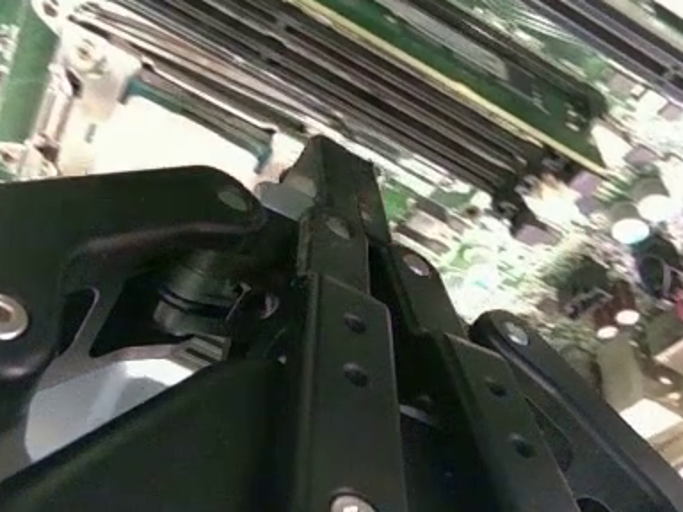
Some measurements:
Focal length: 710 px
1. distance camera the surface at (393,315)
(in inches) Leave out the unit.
4.5
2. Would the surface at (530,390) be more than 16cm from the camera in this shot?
No
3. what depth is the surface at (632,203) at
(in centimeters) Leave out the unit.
19.5
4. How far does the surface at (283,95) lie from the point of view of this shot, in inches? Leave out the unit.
7.2
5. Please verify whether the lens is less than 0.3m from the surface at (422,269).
Yes
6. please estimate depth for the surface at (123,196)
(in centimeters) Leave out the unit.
9.6
